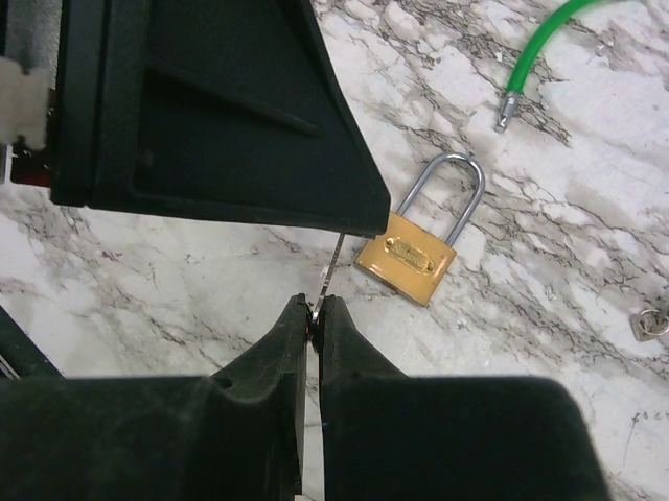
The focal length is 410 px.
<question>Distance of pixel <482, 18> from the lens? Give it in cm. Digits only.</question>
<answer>33.6</answer>
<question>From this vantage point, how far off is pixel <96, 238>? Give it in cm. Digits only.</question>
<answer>29.2</answer>
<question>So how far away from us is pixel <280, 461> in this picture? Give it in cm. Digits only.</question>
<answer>6.9</answer>
